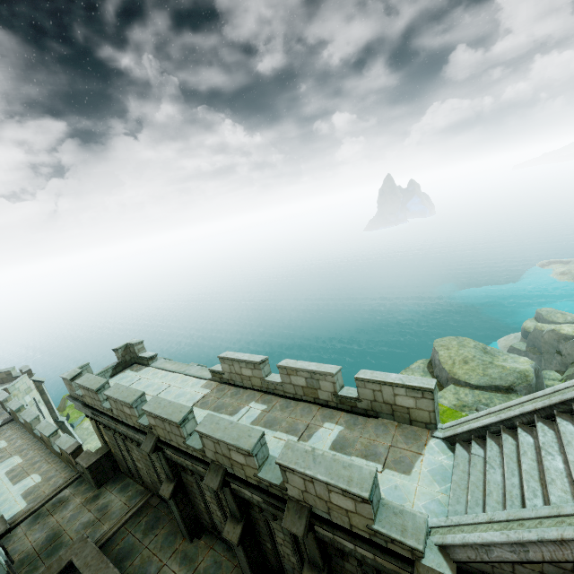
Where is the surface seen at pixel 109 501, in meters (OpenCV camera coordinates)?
(-8.57, 10.39, 13.88)

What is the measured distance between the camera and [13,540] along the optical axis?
13.0m

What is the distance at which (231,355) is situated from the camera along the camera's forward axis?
40.7 feet

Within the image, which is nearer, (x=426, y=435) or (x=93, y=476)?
(x=426, y=435)

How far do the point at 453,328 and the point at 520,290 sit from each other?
1744 cm

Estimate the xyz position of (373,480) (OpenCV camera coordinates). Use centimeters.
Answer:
(173, 386, 573)

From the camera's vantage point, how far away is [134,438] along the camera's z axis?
11.8 m

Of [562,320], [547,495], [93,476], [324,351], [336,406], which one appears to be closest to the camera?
[547,495]

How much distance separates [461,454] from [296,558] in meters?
5.64

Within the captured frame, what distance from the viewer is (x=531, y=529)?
177 inches

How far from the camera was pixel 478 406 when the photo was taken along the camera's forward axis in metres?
13.0

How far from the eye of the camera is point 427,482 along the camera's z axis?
6777mm

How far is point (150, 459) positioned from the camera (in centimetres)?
1237

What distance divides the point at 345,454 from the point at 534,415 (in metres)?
4.57

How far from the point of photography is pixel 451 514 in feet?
19.2

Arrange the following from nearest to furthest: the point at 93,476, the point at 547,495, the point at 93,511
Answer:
1. the point at 547,495
2. the point at 93,511
3. the point at 93,476

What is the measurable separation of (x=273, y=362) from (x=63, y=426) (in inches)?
1590

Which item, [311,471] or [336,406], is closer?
[311,471]

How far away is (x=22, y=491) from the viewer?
1612 cm

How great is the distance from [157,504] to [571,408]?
623 inches

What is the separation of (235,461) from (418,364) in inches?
588

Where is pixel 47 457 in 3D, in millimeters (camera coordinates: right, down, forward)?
(-15465, 11013, 18500)

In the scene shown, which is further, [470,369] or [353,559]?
[470,369]
